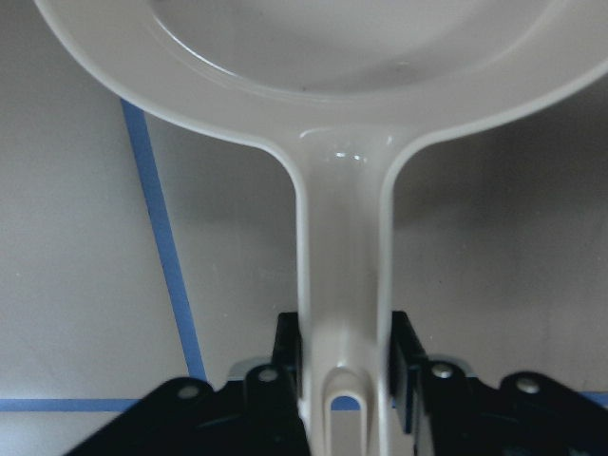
Query: Camera-to-point at column 559, row 320 range? Answer in m.
Result: 0.219 metres
Query: what depth is the point at column 153, row 399 at
Answer in m.
Result: 0.101 metres
Query: how far apart the point at column 109, row 258 and the point at column 572, row 75
Answer in m.
Result: 0.218 metres
Query: Depth reading at the point at column 223, row 319? Answer in m.
Result: 0.238 metres
Query: please estimate depth for the point at column 109, row 258
Answer in m.
Result: 0.232 metres
Query: Quick check: how far is the point at column 559, row 320 from the point at column 153, row 399? Answer in m.
Result: 0.197 metres
Query: Compute the norm of the vector from the point at column 79, row 354 to the point at column 407, row 127. Answer in m.
Result: 0.225 metres
Query: Say the depth of the point at column 407, row 127. Answer in m.
Result: 0.146 metres
